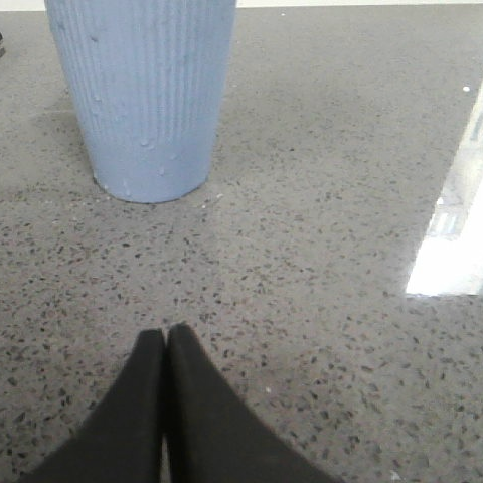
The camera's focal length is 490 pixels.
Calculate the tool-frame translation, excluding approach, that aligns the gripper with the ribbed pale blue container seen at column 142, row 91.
left: 0.4in, up: 2.2in
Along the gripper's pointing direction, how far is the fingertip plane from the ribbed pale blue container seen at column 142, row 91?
roughly 3.5in
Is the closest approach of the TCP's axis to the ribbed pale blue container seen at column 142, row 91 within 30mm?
no
